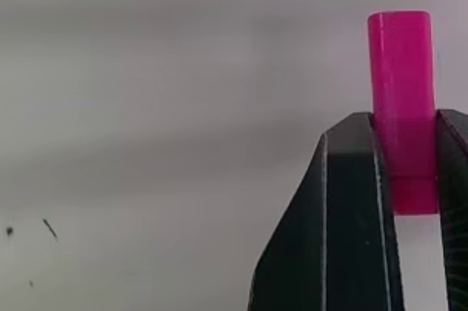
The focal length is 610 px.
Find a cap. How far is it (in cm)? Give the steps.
Location: (401, 85)
Edges: (399, 12), (411, 214)
Apparent size = √((411 − 399)² + (214 − 12)²) = 202 px
Actual size ≈ 3.3 cm
Distance = focal length × actual size / apparent size = 610 × 3.3 / 202 = 10.0 cm
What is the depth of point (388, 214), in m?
0.069
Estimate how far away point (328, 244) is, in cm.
6.6
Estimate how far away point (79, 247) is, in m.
0.160
